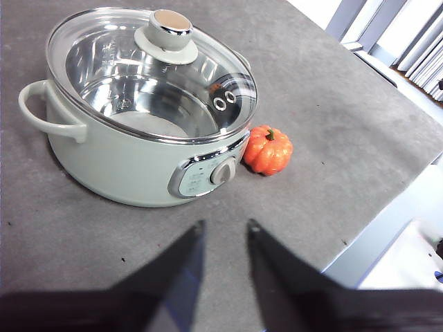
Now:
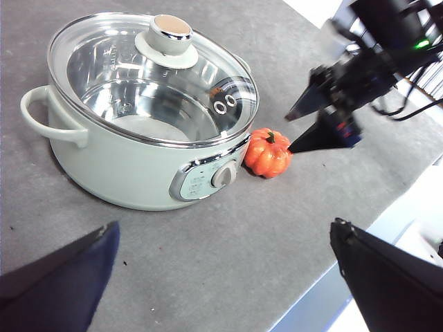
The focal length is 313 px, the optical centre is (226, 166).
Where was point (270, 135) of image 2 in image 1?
[269, 132]
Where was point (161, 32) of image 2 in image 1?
[161, 27]
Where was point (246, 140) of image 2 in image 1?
[246, 136]
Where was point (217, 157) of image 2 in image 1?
[216, 154]
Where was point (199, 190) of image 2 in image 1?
[197, 187]
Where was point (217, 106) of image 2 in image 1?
[217, 102]
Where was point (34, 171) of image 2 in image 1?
[32, 166]
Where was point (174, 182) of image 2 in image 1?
[172, 179]
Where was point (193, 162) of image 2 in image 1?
[192, 158]
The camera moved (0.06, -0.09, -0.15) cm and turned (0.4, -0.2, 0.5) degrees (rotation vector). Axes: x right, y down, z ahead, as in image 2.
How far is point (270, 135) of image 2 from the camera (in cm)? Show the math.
In image 1: (269, 132)
Lens distortion: small
With the camera's turn undone = (269, 132) rotated by (-0.4, 0.2, -0.5) degrees = (270, 134)
Parallax in y = 134 - 135 = -1 px, too small to triangulate
Depth by eye ≈ 50.8 cm
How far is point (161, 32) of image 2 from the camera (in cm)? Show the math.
In image 1: (161, 27)
Lens distortion: small
With the camera's turn undone = (161, 27) rotated by (-0.4, 0.2, -0.5) degrees = (161, 30)
Parallax in y = 30 - 32 = -2 px, too small to triangulate
Depth by eye ≈ 32.5 cm
